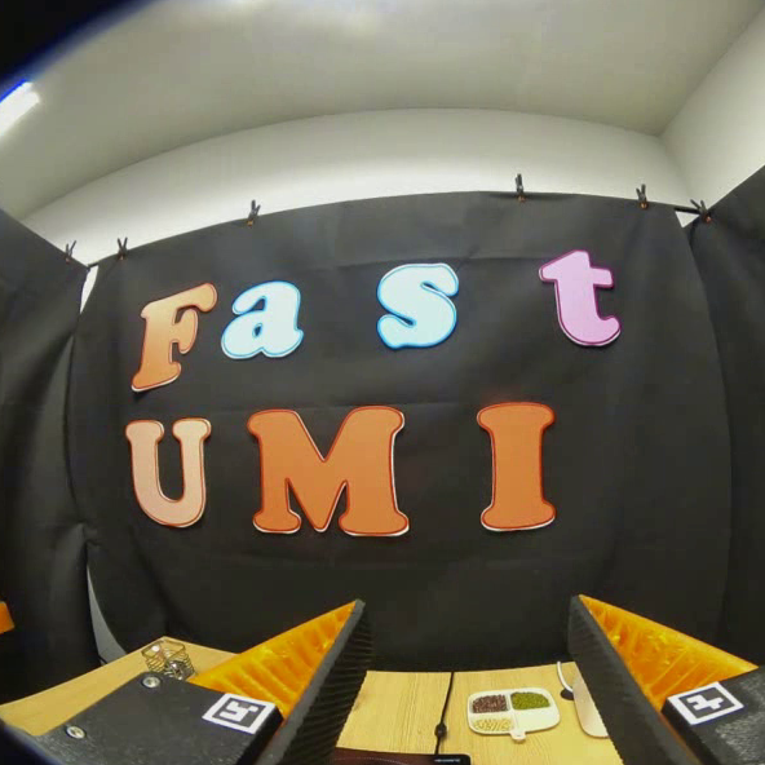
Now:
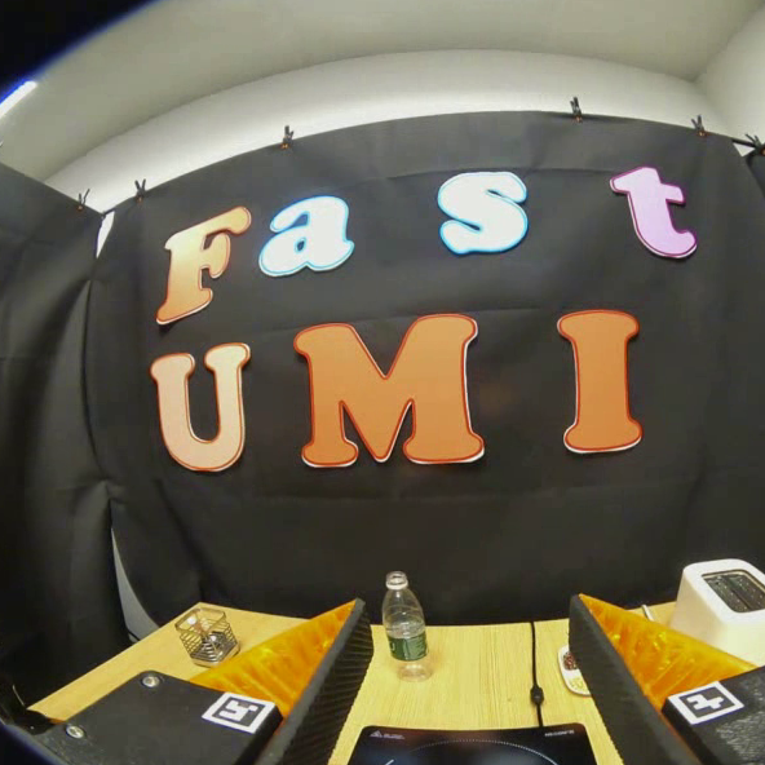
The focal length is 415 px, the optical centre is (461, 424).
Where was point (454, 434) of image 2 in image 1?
[382, 512]
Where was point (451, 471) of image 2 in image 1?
[381, 542]
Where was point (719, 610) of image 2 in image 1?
hidden
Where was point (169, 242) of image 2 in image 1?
[145, 310]
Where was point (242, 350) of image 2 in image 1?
[204, 425]
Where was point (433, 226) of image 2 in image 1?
[372, 320]
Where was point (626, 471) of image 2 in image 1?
[541, 545]
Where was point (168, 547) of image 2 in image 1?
[138, 588]
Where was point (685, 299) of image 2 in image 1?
[604, 385]
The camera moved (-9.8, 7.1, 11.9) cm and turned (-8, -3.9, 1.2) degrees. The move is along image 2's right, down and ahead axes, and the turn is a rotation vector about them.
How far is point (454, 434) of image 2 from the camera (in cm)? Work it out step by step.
In image 1: (382, 512)
Lens distortion: too large to triangulate
Estimated depth ≈ 81.5 cm
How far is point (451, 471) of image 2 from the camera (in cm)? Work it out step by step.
In image 1: (381, 542)
Lens distortion: too large to triangulate
Estimated depth ≈ 82.7 cm
